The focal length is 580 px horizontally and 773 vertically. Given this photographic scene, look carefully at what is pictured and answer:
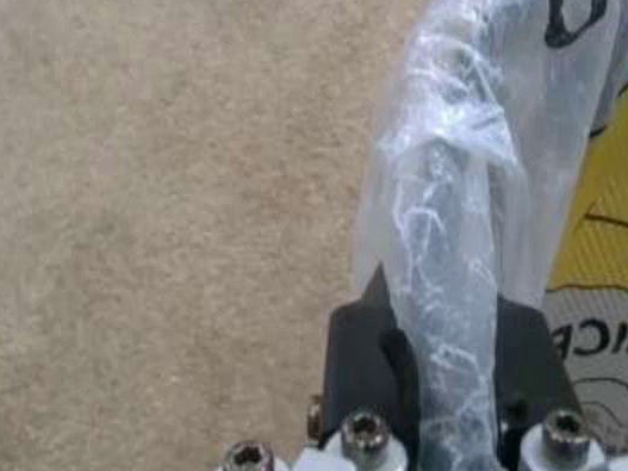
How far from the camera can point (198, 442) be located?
0.346 meters

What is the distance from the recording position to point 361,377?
101mm

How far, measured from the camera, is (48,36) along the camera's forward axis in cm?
55.2

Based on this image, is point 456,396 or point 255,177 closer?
point 456,396

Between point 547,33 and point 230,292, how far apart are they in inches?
11.55

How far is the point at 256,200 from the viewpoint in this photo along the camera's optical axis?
439 millimetres

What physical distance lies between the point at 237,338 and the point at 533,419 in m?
0.301

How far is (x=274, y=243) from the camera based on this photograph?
0.418 metres

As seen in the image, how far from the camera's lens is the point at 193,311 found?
39.3 cm

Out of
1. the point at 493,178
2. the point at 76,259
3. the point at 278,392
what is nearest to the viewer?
the point at 493,178

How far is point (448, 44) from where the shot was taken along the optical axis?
127mm

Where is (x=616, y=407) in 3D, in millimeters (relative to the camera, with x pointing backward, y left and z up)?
(-221, -125, -53)

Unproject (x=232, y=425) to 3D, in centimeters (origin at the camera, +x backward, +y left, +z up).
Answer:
(-35.1, 4.8, -8.6)

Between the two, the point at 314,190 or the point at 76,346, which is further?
the point at 314,190

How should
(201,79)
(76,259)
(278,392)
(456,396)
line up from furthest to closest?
(201,79) → (76,259) → (278,392) → (456,396)

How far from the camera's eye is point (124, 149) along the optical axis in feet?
1.556

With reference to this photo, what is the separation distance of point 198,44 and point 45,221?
17.7 centimetres

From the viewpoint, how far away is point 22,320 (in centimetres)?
39.8

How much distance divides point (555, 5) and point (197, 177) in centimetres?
35.2

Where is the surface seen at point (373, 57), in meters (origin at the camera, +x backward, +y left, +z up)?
(-0.513, -0.055, 0.116)

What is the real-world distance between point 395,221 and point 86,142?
41.8 centimetres

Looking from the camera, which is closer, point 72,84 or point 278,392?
point 278,392

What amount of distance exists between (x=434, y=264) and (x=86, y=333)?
1.093ft
